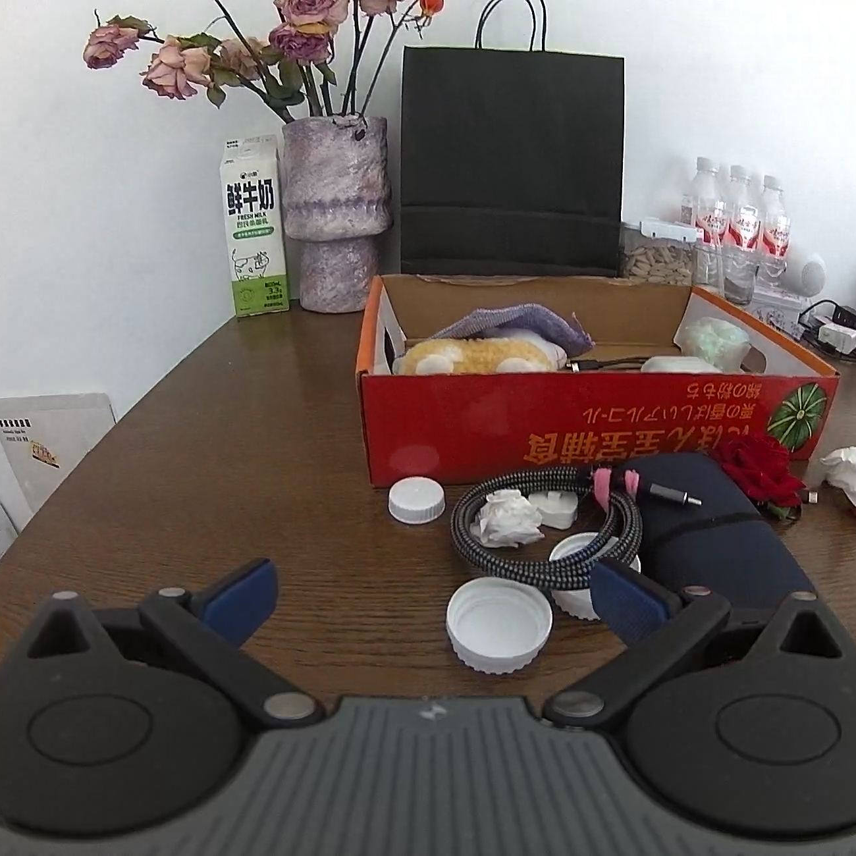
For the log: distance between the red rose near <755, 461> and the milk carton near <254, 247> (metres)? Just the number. 0.568
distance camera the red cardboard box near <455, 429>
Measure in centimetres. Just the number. 25.6
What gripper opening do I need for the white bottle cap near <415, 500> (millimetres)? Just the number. 29
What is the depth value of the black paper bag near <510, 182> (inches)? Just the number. 19.3
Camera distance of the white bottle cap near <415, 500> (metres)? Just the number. 0.253
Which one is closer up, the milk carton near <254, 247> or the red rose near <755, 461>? red rose
